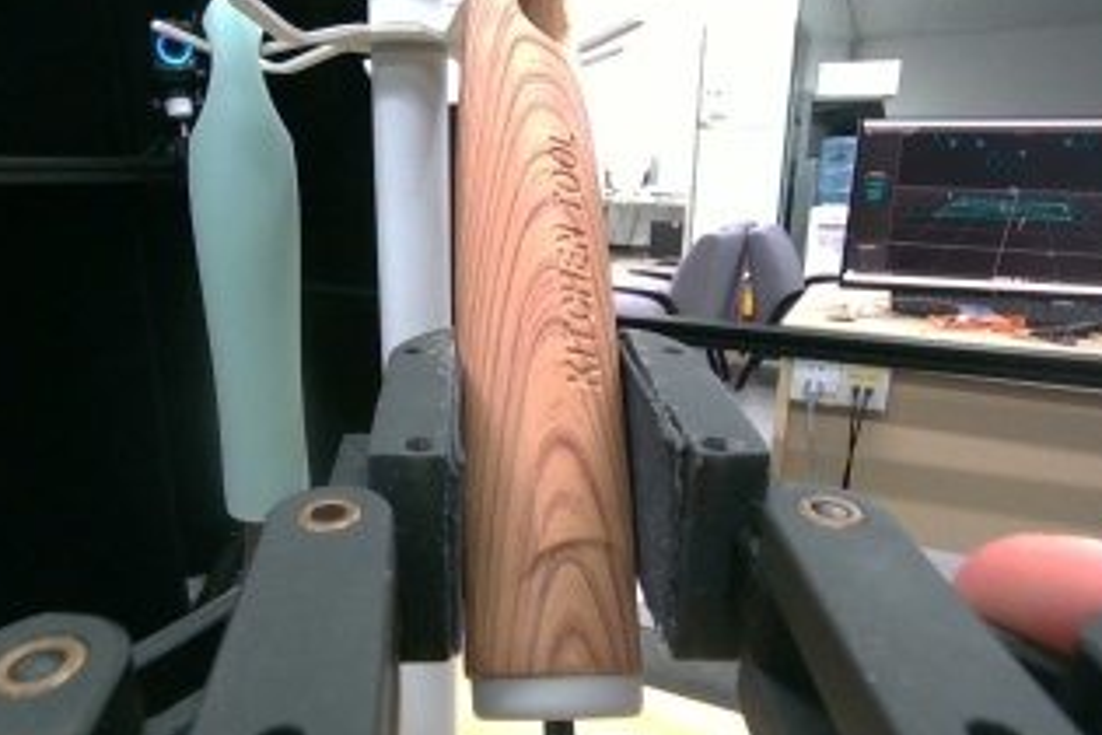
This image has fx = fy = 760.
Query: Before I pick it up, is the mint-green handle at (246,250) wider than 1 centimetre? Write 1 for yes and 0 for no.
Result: 1
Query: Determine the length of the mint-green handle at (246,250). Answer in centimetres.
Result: Around 12.2 centimetres
